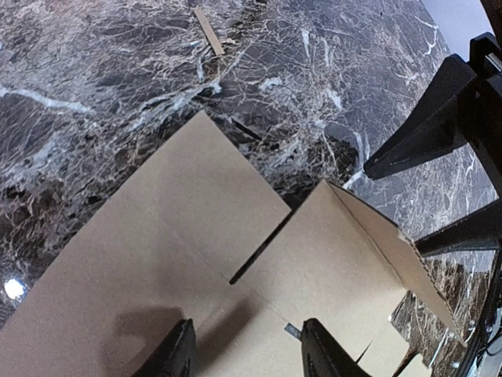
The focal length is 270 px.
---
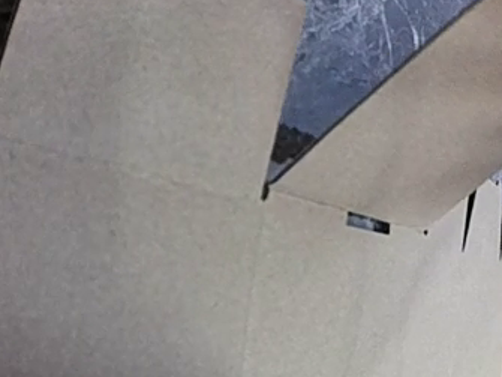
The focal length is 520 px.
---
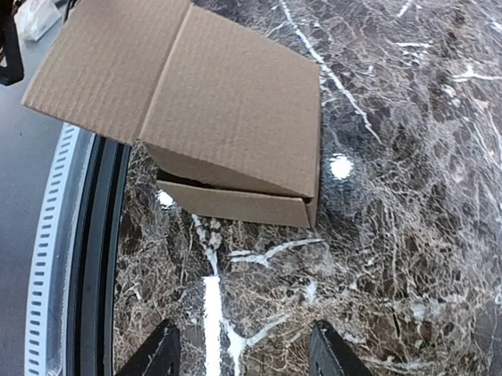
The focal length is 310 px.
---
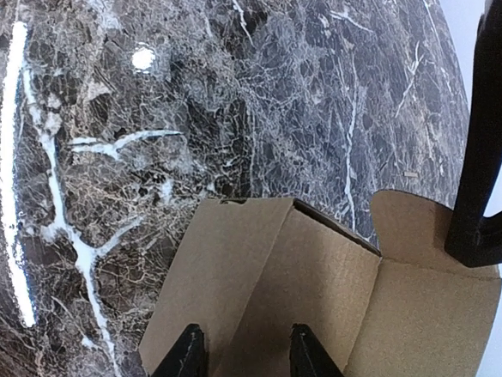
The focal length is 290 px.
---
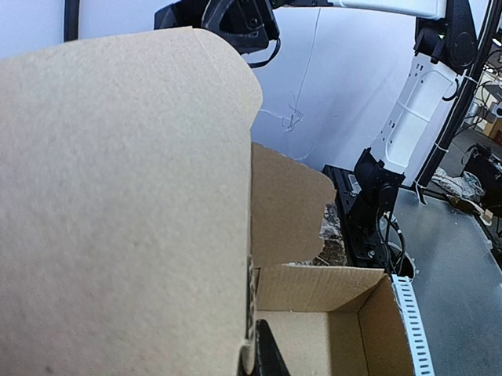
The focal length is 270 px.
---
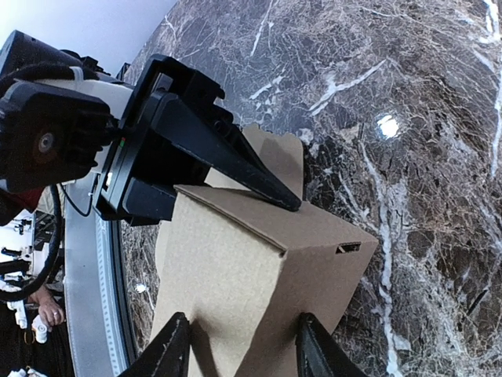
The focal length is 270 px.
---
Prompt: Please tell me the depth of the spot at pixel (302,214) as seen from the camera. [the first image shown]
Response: around 12.3 centimeters

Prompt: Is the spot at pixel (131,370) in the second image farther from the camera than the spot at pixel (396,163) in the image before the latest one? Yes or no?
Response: no

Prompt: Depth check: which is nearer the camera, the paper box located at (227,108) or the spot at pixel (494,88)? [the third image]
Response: the paper box located at (227,108)

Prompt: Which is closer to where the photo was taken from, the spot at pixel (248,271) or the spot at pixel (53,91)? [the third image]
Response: the spot at pixel (53,91)

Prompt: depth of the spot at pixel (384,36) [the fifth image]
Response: around 47.9 centimeters

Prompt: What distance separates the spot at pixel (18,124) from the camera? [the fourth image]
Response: around 13.8 centimeters

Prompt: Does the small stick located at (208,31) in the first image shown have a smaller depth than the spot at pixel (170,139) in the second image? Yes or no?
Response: no

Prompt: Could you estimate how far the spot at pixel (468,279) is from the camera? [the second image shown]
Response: around 23.6 centimeters

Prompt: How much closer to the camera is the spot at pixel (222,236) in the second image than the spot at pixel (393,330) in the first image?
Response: 5.8 centimeters

